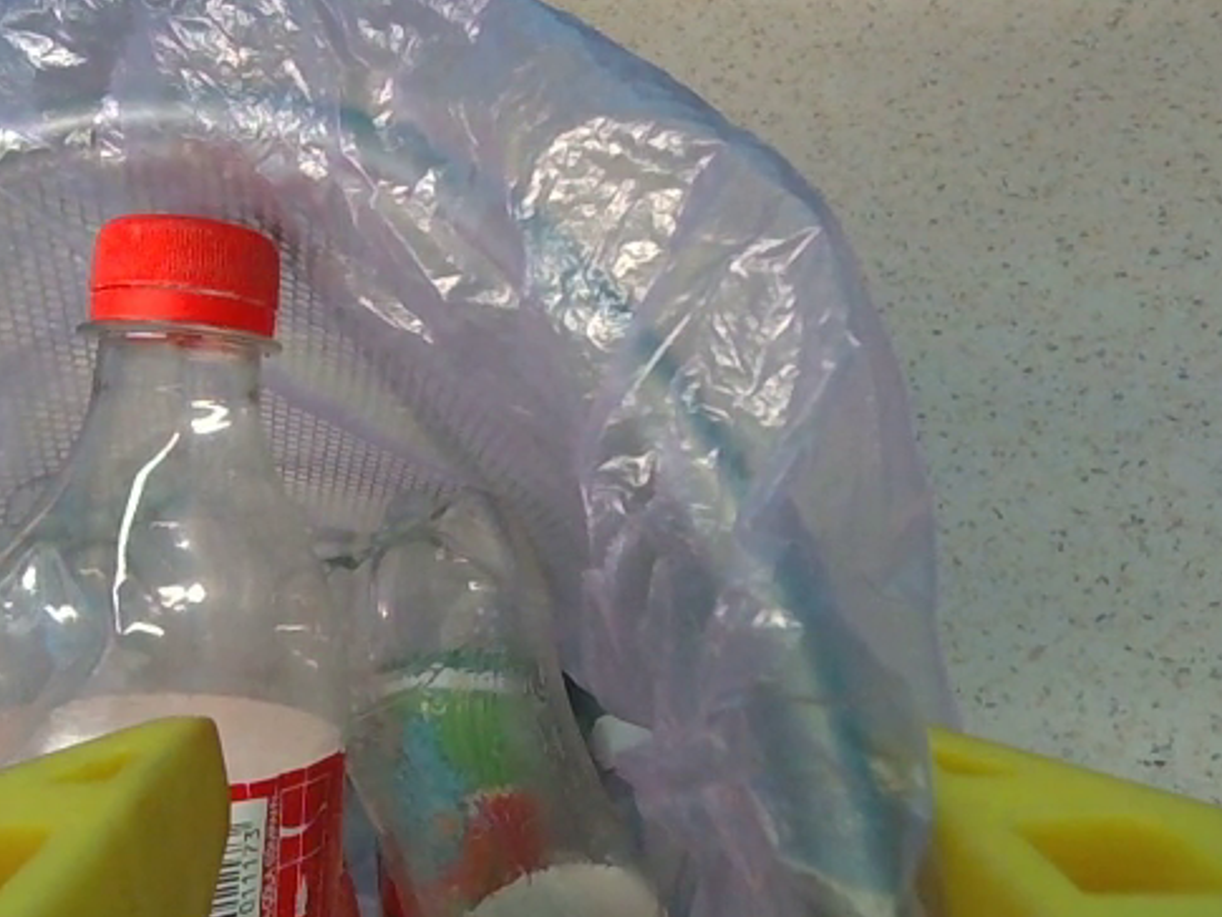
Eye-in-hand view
(1) If the bin liner slides right in the image, does the sideways gap between it and the red cap at pixel (165, 265) get smaller?
Solution: No
(2) As the camera sees it, on which side, left or right, is the red cap at pixel (165, 265) free to be touched without a sideways swipe also catching the bin liner?
Solution: Left
(3) To make the red cap at pixel (165, 265) as far from the camera as the bin liner, which way would the red cap at pixel (165, 265) need to move, toward the camera or away from the camera?
Solution: Toward the camera
